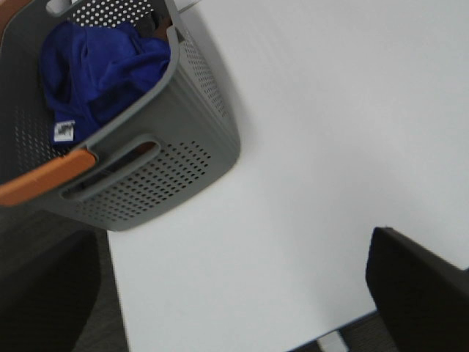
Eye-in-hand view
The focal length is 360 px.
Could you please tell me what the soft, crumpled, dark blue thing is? It is a piece of fabric, possibly a garment.
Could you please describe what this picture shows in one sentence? A grey perforated plastic basket with an orange handle and dark blue fabric inside sits on a white surface, with dark gripper parts at the edges of the view.
What's the horizontal offset of the orange handle at (44,180) from the tool tip in this view in centimeters? Round it. Left by 18 centimetres
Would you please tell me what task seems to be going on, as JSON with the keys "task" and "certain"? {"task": "possibly handling cloth in a basket on a table", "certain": false}
Which way is the grey perforated basket at (169,169) from the fingertips, left or right, and how far in centimeters? Round it. Left by 7 centimetres
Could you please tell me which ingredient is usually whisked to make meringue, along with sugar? Egg whites
if the hand moves 50 centimetres straight ahead, does it still fall short of the grey perforated basket at (169,169)
Reply YES or NO. NO
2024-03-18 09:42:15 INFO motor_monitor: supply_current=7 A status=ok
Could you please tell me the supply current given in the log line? 7 A
